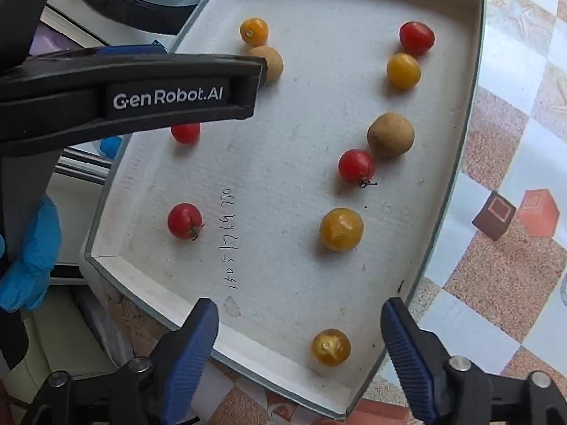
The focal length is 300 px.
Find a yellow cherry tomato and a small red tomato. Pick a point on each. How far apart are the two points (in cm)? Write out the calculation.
Yellow cherry tomato: pixel (343, 225), depth ~ 15.4 cm
Small red tomato: pixel (183, 220), depth ~ 17.9 cm
Difference in the image plane ~ 9.4 cm
Depth difference = 17.9 - 15.4 = 2.5 cm
Total distance = sqrt(difference in the image plane**2 + depth difference**2) = sqrt(9.4**2 + 2.5**2) = 9.7 cm
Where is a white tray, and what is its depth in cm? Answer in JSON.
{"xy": [334, 12], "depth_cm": 18.8}
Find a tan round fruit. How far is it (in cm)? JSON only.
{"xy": [392, 134], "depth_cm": 14.7}
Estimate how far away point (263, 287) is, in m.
0.179
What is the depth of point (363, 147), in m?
0.172
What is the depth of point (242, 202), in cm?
18.9
